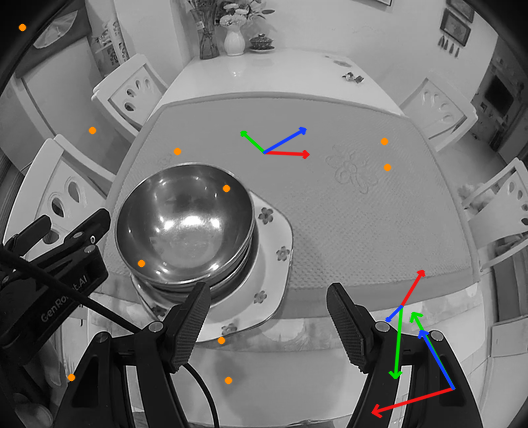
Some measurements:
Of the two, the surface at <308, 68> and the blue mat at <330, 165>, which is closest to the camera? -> blue mat at <330, 165>
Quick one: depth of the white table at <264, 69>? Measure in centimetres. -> 54.2
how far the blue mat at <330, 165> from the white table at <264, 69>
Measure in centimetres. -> 51.7
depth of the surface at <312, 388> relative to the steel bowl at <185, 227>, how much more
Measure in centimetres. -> 2.7
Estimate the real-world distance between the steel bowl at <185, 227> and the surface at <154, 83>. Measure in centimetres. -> 77.8
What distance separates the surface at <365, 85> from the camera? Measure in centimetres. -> 52.7
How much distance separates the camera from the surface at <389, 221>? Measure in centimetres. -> 28.7
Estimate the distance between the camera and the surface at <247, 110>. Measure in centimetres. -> 39.8
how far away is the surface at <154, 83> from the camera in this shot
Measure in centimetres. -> 54.1
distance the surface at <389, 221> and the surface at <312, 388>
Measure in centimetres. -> 27.4
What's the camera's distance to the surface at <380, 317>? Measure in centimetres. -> 23.0
